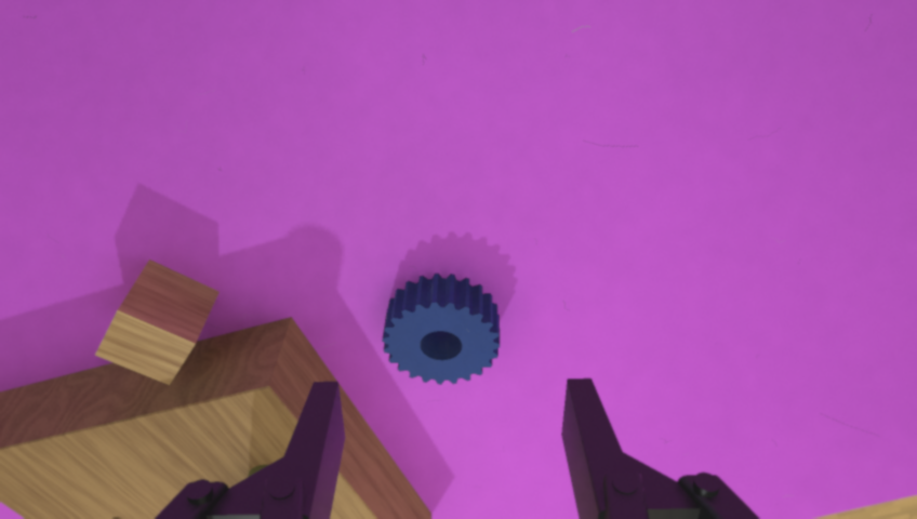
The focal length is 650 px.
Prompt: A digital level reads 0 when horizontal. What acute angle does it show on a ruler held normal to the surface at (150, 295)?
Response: 0 degrees

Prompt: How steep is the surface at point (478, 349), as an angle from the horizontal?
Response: 0 degrees

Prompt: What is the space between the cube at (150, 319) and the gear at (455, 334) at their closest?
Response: 5.9 cm

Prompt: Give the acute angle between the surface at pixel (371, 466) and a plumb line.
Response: 0 degrees

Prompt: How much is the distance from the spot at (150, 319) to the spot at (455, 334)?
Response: 9.7 cm

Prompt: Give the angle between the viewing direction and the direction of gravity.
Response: 39 degrees

